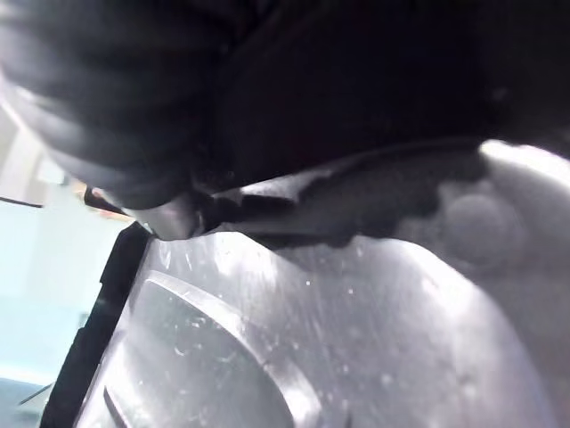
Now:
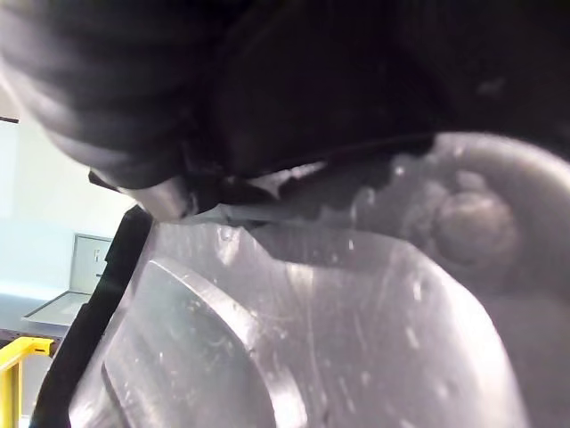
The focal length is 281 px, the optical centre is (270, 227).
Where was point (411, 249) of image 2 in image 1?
moved
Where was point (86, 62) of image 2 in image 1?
on the gripper
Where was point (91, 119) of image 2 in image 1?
on the gripper
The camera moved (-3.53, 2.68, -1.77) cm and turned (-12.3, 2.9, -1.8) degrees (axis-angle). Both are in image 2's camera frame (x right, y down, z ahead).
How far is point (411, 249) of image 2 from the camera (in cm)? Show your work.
Same point in image 1: it moved, so can't triangulate
Depth ≈ 7.7 cm
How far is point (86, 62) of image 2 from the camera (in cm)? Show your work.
Same point in image 1: it moves with the camera, so can't triangulate
Depth ≈ 5.2 cm
